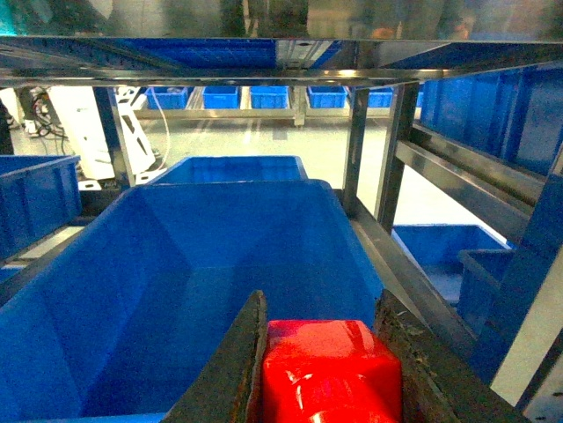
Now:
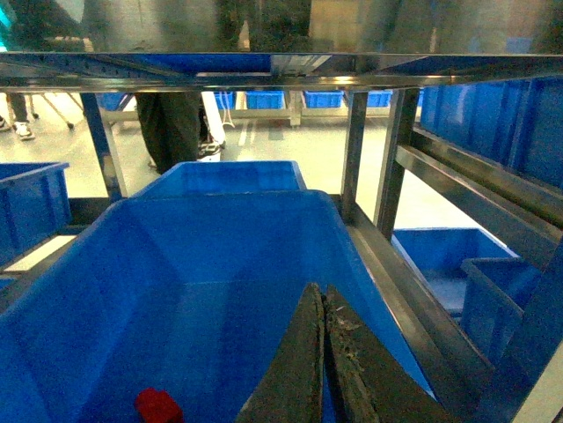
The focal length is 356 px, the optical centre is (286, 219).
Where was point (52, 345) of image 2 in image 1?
[74, 313]
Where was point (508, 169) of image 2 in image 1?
[503, 162]
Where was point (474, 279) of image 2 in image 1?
[470, 269]
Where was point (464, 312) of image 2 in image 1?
[461, 300]
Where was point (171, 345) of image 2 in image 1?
[180, 322]
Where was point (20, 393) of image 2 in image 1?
[48, 351]
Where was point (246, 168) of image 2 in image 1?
[251, 163]
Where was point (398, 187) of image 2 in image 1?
[398, 182]
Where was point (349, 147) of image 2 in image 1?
[351, 144]
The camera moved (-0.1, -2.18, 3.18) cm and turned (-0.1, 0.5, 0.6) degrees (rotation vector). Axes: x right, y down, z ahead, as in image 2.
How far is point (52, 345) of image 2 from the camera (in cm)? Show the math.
Same point in image 1: (74, 313)
Lens distortion: small
Corrected for the turn = (74, 313) rotated by (0.1, -0.5, -0.6) degrees = (71, 315)
Disparity in y = 315 − 345 = -30 px
Pixels from centre = 315 − 219 = 96 px
Depth = (focal length × move down − pixels from centre × move ahead) / disparity = (356 × (-2.18) − 96 × 3.18) / (-30) = (-776.08 − 305.28) / (-30) = -1081.36 / (-30) = 36.0 cm
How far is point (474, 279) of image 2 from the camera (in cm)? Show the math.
Same point in image 1: (470, 269)
Lens distortion: small
Corrected for the turn = (470, 269) rotated by (0.1, -0.5, -0.6) degrees = (467, 266)
Disparity in y = 266 − 279 = -13 px
Pixels from centre = 266 − 219 = 47 px
Depth = (focal length × move down − pixels from centre × move ahead) / disparity = (356 × (-2.18) − 47 × 3.18) / (-13) = (-776.08 − 149.46) / (-13) = -925.54 / (-13) = 71.2 cm
